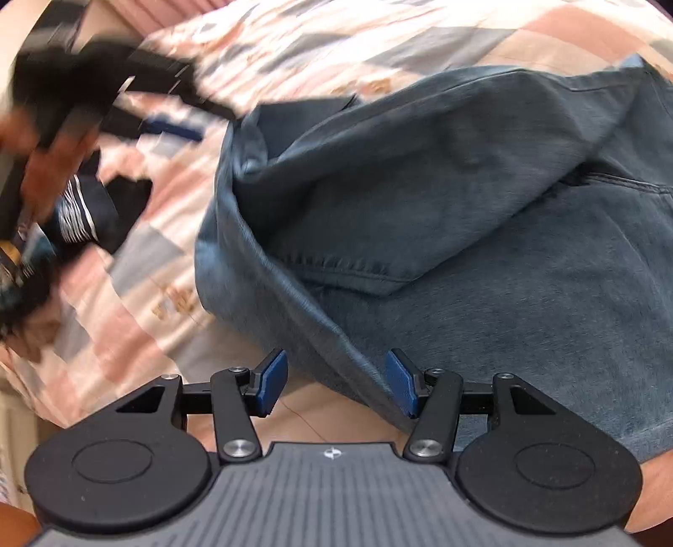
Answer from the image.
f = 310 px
What is the distance between the camera and the point at x=295, y=38 in inches?
Answer:
16.0 inches.
What is the distance between the camera and the point at x=373, y=499 in inches?
Answer:
1.7 inches.
What is the distance between the camera and the point at x=306, y=31 in inches?
Answer:
15.8 inches.
What is the distance between the camera and the point at x=68, y=334 in inches?
Answer:
15.2 inches.
What is the distance between the camera and the point at x=434, y=285 in inches?
Answer:
7.8 inches.
What is the distance between the camera and the point at x=431, y=327 in inches?
Answer:
7.5 inches.
Give me the range from the camera to the point at x=161, y=303. Measure in inches.
Answer:
11.5 inches from the camera.
